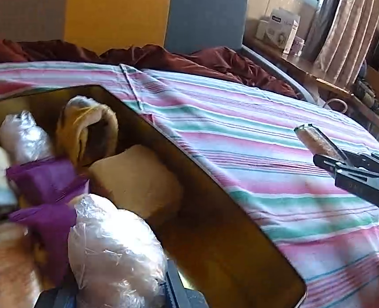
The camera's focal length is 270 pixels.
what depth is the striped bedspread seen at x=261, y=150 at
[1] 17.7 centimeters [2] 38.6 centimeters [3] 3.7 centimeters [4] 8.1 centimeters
2
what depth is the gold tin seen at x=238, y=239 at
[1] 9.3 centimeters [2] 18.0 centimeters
2
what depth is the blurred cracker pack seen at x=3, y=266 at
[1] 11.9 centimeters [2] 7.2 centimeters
1
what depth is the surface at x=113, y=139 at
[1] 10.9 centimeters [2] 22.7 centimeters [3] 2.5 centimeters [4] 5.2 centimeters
2
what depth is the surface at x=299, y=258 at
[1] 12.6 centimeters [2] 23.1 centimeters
2
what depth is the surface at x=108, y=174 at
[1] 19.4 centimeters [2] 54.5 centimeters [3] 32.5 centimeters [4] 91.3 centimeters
1
